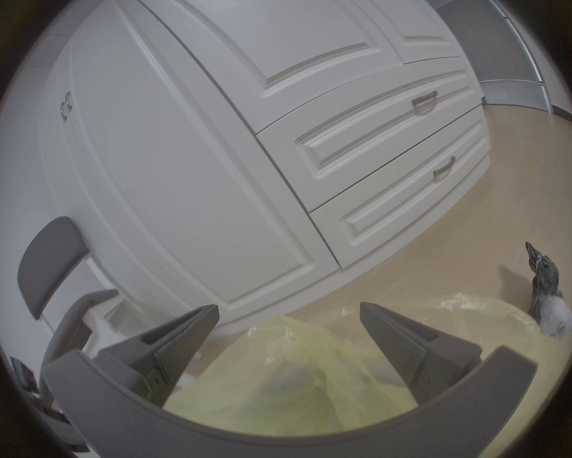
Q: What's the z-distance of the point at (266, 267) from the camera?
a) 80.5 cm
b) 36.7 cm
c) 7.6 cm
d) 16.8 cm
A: b
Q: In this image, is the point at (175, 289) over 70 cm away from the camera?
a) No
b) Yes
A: a
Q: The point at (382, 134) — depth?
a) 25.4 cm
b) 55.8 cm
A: a
